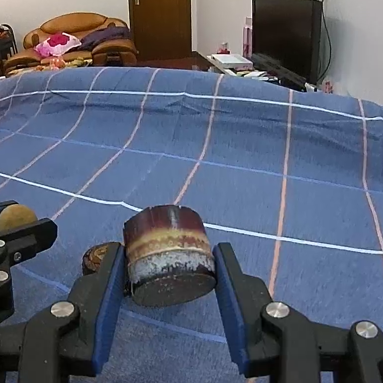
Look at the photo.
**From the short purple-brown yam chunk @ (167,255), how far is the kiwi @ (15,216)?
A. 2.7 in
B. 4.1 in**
B. 4.1 in

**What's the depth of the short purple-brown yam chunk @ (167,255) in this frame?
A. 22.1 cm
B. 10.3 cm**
B. 10.3 cm

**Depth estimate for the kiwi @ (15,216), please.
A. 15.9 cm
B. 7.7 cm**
A. 15.9 cm

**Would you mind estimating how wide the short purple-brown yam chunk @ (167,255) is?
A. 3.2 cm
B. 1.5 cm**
A. 3.2 cm

